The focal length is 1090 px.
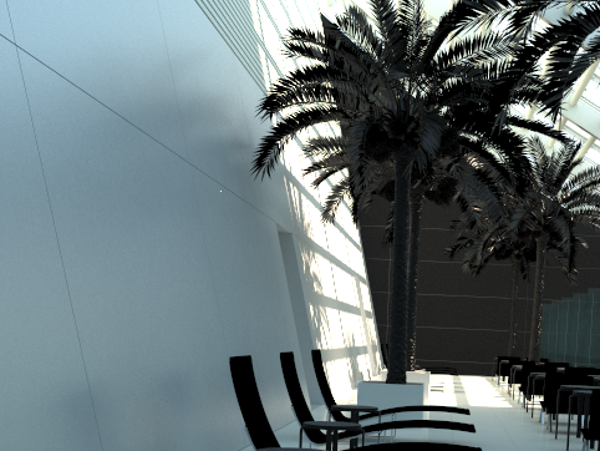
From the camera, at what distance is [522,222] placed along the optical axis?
2954cm

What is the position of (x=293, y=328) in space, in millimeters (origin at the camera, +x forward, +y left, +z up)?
(18639, 130, -1720)

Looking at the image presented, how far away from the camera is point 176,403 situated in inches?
394

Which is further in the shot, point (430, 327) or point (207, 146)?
point (430, 327)

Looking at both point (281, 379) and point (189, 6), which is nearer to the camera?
point (189, 6)

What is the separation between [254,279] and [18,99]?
8150mm

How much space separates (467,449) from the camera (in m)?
8.93

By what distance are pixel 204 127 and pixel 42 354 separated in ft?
25.1

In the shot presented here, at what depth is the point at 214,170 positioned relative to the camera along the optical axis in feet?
47.6

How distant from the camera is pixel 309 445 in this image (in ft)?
42.9

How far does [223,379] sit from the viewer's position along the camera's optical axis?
40.2ft

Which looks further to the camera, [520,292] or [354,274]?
[520,292]

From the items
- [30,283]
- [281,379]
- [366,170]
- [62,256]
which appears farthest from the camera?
[366,170]

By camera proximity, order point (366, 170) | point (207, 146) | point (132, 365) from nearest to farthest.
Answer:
1. point (132, 365)
2. point (207, 146)
3. point (366, 170)

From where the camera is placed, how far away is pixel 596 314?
79.4ft

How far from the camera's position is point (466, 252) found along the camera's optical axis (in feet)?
136

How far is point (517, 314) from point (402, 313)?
24.9m

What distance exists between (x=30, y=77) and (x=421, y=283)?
33.9 meters

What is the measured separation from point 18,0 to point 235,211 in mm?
7265

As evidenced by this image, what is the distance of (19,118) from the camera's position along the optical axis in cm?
778

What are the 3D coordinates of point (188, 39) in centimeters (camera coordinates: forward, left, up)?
(1467, 134, 223)

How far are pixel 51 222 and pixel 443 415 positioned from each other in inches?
485

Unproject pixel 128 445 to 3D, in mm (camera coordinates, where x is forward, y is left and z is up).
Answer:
(8351, 1318, -1664)
